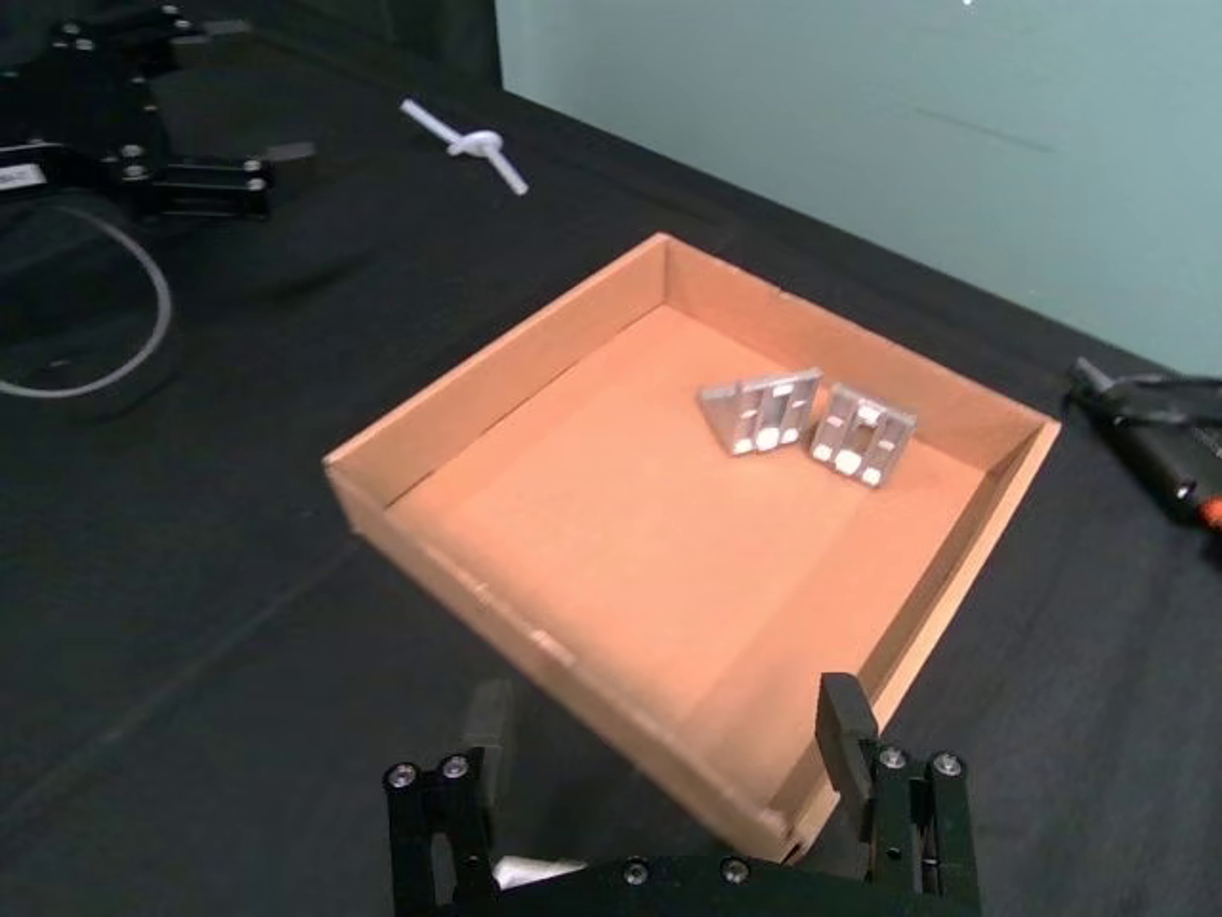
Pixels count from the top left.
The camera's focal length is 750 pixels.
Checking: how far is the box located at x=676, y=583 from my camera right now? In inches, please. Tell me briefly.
The distance from the camera to the box located at x=676, y=583 is 11.3 in.
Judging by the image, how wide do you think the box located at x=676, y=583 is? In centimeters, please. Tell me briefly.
The breadth of the box located at x=676, y=583 is about 20.0 cm.
